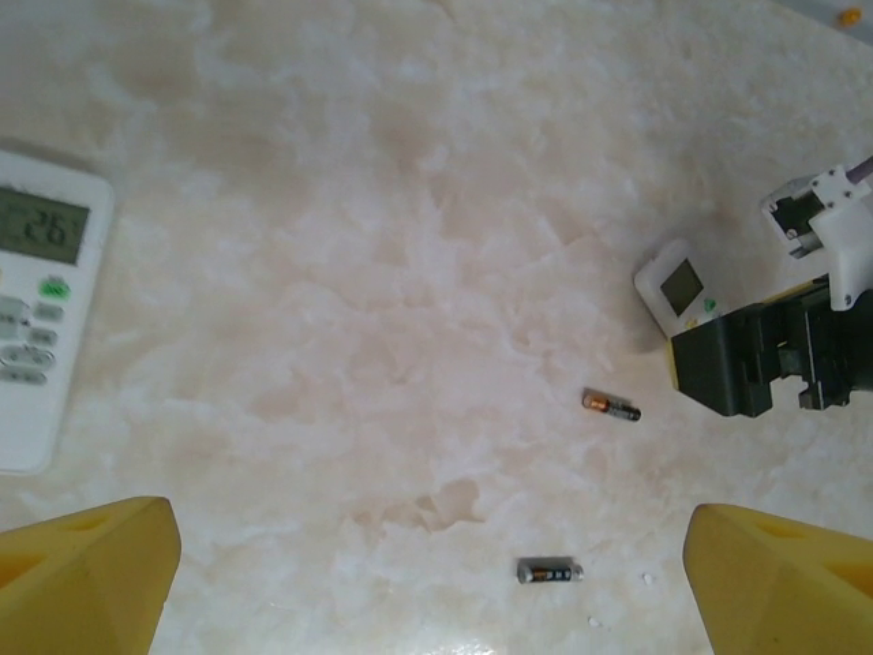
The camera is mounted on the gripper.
Sideways bump of the white plastic remote control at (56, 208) with the gripper: trailing edge is left or right, camera view?
right

If this photo were turned upside down, which would then appear lower in it: the copper-tipped battery at (592, 401) or the white plastic remote control?
the white plastic remote control

Counting everything to the gripper's left as seen by the camera, is the white plastic remote control one of the things counted?
yes

Moving the copper-tipped battery at (592, 401) away from the photo's centre by pushing: which side is the pusher on, right or left?
left

If the gripper visits the copper-tipped battery at (592, 401) and then comes home, is the homeward part of the trip rightward as seen from the wrist camera?
no

